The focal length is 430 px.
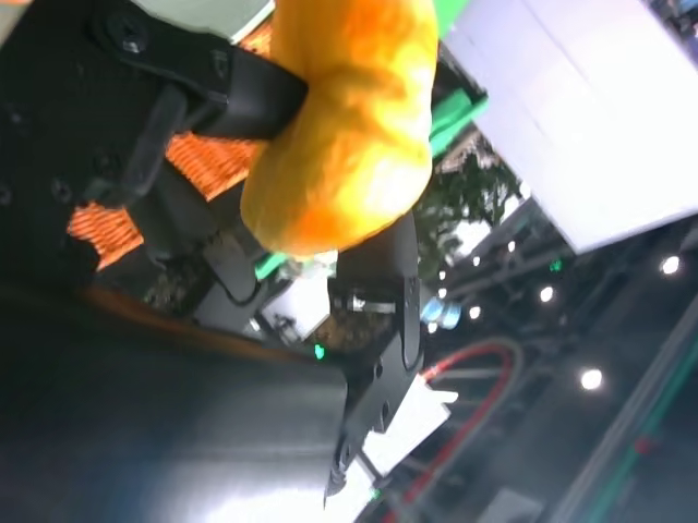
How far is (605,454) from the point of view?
9.019ft

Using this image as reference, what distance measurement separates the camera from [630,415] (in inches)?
112.06

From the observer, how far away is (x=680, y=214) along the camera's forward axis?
7.317 feet

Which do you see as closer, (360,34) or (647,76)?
(360,34)

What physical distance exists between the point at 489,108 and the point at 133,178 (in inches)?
113.75

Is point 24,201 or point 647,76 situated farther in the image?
point 647,76

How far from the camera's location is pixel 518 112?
8.313ft

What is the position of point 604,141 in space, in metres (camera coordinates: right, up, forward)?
(1.355, 0.652, 2.285)

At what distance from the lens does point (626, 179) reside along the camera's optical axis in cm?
231.3

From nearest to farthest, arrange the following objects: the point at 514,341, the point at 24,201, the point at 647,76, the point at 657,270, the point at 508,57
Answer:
the point at 24,201 → the point at 647,76 → the point at 508,57 → the point at 657,270 → the point at 514,341

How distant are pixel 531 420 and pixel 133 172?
14.455 feet

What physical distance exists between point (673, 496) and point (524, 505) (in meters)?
1.147

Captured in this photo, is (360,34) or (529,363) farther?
(529,363)

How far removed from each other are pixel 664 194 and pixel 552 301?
3363mm

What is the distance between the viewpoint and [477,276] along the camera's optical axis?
20.057 ft

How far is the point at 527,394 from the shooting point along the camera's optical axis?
4230 millimetres

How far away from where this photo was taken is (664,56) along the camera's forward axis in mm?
1928

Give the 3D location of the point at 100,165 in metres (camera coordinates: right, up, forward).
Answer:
(-0.037, 0.014, 0.062)

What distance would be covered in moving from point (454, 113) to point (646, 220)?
6.155 feet

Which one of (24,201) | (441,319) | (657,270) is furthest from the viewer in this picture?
(657,270)

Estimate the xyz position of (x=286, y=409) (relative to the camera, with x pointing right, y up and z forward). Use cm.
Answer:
(-1.1, -2.4, 6.8)

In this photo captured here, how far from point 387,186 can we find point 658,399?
3.510 metres

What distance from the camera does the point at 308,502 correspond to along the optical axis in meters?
0.075
